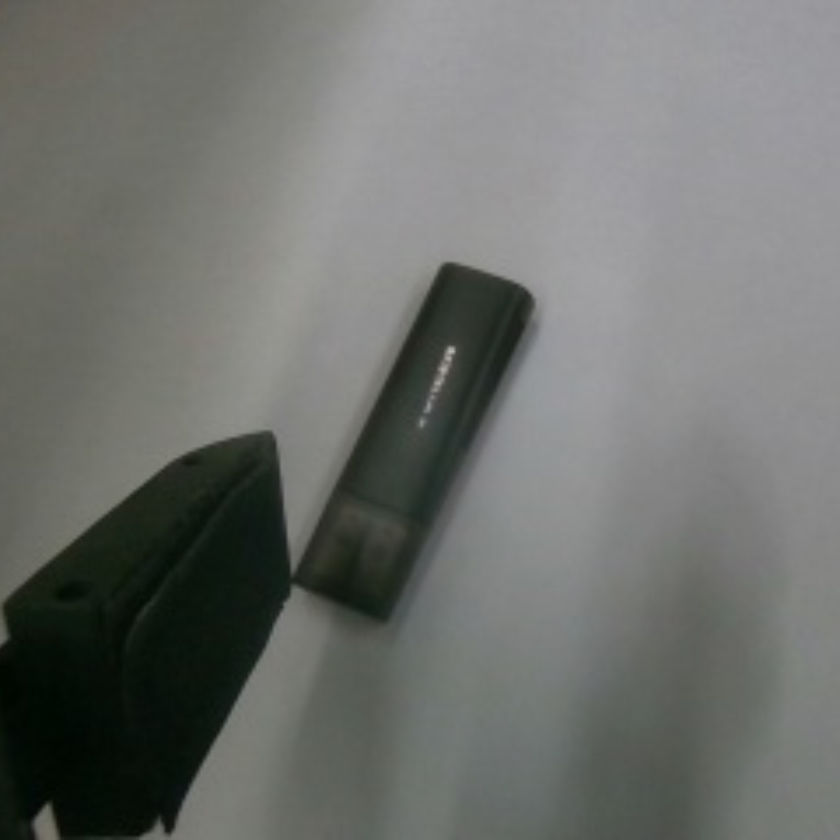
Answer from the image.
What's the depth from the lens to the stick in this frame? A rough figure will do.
approx. 126 mm

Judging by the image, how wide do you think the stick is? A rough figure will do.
approx. 17 mm

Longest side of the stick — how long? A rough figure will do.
approx. 62 mm

